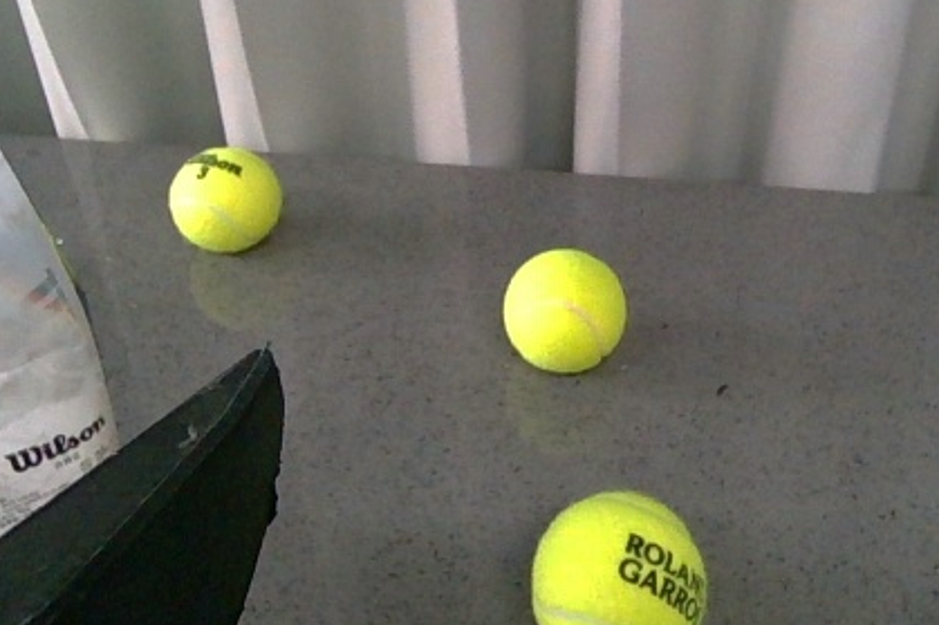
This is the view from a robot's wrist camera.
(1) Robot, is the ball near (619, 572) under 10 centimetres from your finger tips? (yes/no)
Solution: No.
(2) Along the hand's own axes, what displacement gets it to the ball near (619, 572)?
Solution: Right by 1.0 centimetres / down by 21.2 centimetres / forward by 13.1 centimetres.
